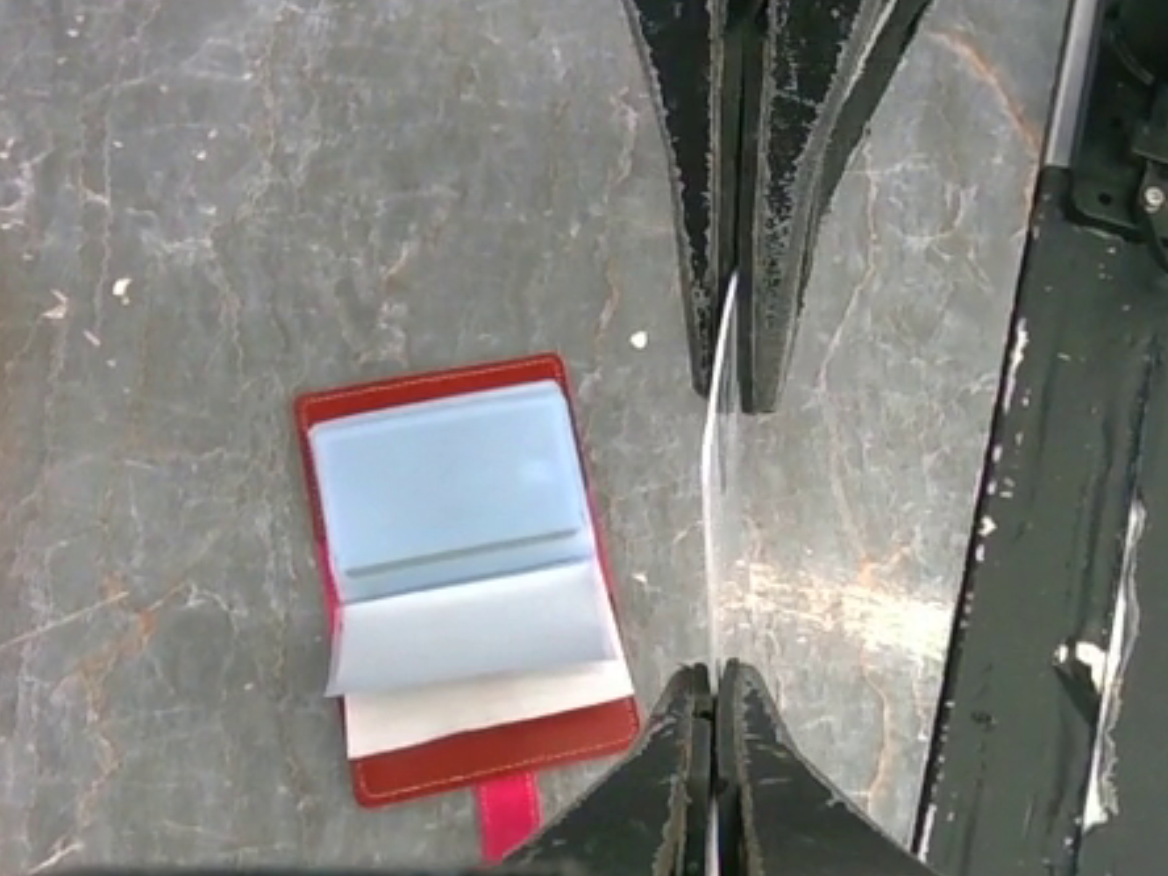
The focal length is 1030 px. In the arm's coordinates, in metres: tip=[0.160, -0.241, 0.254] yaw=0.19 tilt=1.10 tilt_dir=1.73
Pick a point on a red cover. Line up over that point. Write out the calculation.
Red cover: pixel (453, 761)
Spot straight below the gripper: (673, 758)
Offset right in the image ≈ -0.079 m
Offset up in the image ≈ -0.002 m
Image right, in the arm's axes = (cos(yaw), sin(yaw)) = (cos(0.19), sin(0.19)) = (0.982, 0.189)
Image up, in the arm's axes = (-sin(yaw), cos(yaw)) = (-0.189, 0.982)
Move = offset right × image right + offset up × image up = -0.079 × (0.982, 0.189) + (-0.002) × (-0.189, 0.982) = (-0.077, -0.017) m
Goal = tip + move = (0.160, -0.241) + (-0.077, -0.017) = (0.083, -0.258) m
Distance to move = √((-0.077)² + (-0.017)²) = 0.079 m
Lined up to begin with (within 0.02 m)? 0.079 ≥ 0.02, so no
